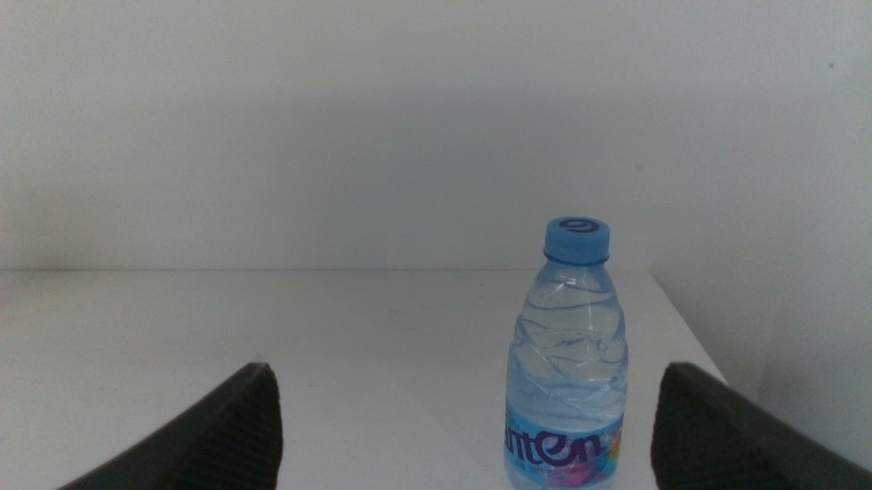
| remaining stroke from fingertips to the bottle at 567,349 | 16.9cm |
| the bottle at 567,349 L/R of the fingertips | right |
